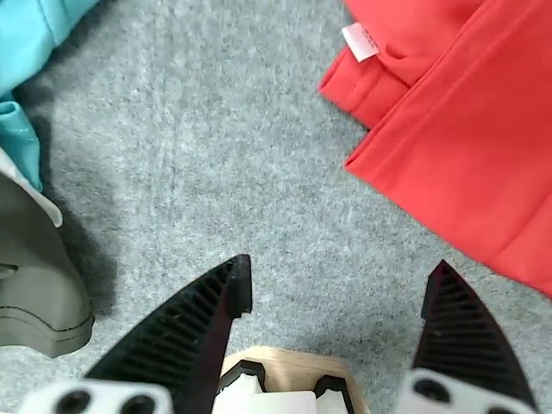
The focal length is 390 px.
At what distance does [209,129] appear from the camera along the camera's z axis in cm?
19.0

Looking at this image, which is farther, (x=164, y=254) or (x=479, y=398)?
(x=164, y=254)

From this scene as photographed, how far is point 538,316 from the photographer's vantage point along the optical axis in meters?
0.227

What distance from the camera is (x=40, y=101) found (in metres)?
0.187

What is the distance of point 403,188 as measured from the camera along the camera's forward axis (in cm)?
18.5

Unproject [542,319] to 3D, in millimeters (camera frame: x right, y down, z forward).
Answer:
(161, 67, 228)

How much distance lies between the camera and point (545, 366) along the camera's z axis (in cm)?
24.0

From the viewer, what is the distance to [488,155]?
16.9 centimetres

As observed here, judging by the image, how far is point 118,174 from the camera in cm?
20.0

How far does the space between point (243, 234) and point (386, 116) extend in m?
0.093

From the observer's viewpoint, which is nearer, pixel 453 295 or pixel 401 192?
pixel 453 295

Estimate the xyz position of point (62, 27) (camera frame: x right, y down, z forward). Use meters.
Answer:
(-0.078, -0.068, 0.151)

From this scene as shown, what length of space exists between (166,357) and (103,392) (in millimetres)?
17

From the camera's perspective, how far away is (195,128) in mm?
190

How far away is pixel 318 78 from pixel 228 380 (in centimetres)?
18.9

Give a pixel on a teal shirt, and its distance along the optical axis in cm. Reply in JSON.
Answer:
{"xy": [34, 34], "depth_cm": 15.1}

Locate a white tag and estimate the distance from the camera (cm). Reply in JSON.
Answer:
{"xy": [360, 41], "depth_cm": 16.7}

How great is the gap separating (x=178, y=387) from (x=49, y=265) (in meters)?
0.127

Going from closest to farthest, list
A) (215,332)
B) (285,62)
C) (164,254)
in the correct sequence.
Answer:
(215,332), (285,62), (164,254)
